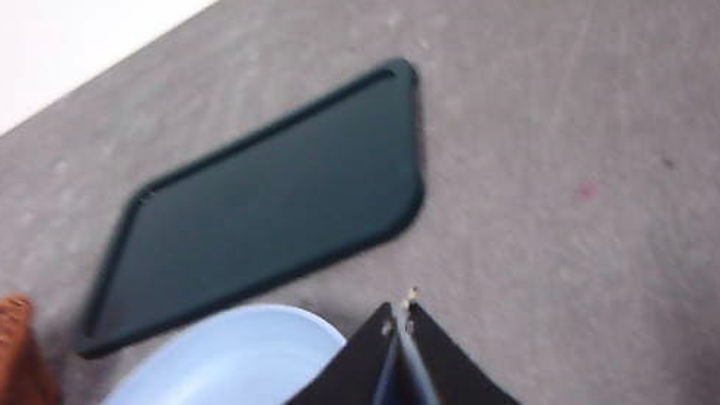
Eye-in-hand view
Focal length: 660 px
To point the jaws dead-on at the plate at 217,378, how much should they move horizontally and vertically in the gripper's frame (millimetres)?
left 99 millimetres, then down 151 millimetres
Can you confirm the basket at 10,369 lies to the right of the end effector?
no
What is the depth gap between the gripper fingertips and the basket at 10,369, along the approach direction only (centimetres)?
20 centimetres
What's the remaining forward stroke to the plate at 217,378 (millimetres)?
193 millimetres
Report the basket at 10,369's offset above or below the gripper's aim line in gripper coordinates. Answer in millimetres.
down 151 millimetres
